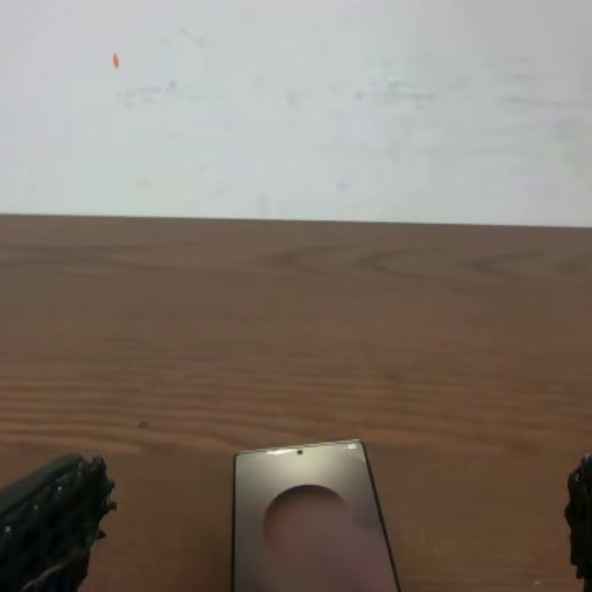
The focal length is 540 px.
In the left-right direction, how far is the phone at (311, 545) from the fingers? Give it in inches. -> Left: 0.5 in
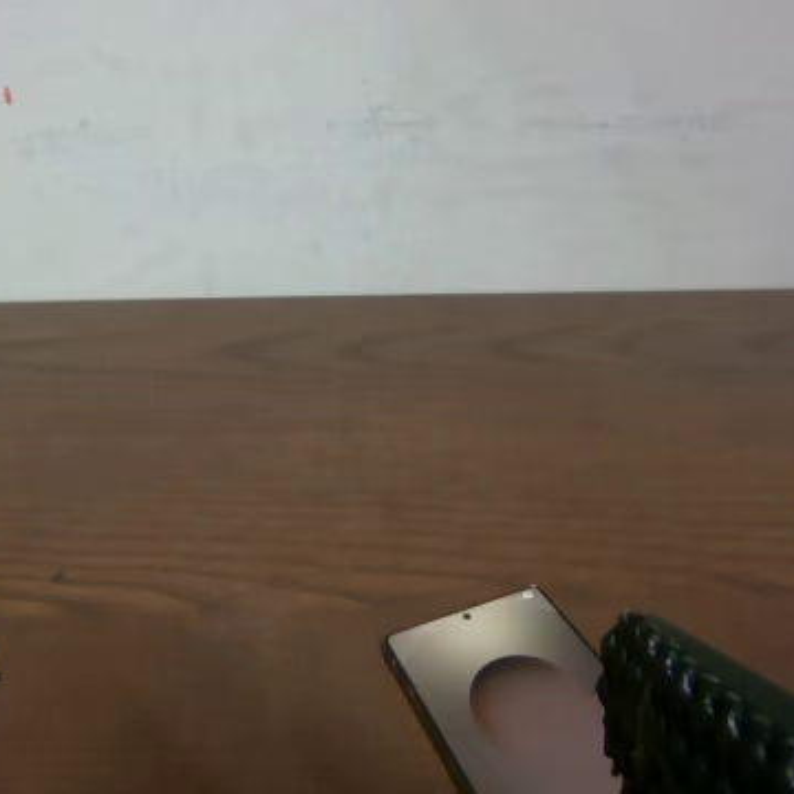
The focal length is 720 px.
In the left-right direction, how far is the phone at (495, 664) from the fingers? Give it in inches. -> Right: 3.1 in
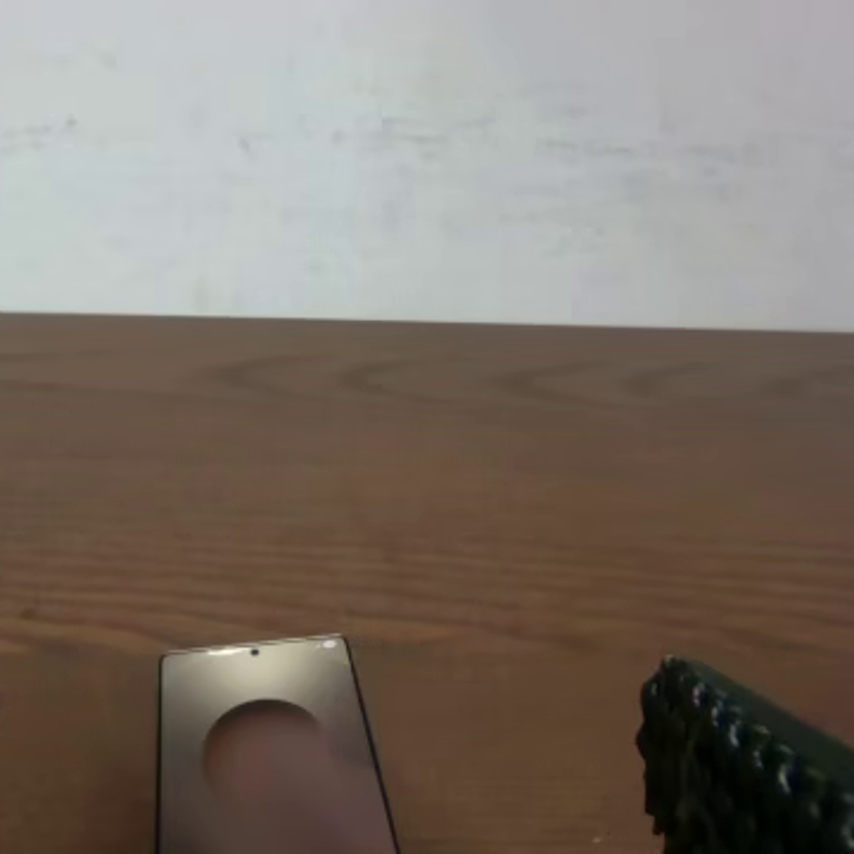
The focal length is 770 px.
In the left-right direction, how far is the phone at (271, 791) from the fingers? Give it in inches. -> Left: 0.5 in
